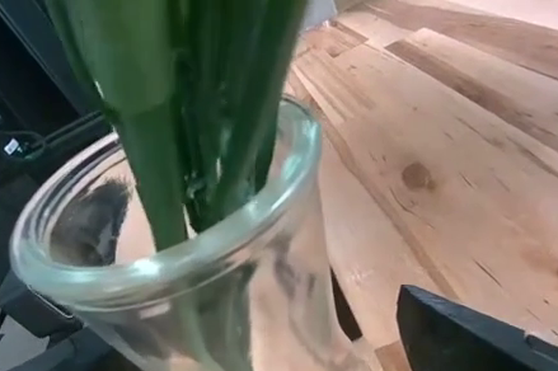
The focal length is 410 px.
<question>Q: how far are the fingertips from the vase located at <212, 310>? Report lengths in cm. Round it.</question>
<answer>4</answer>
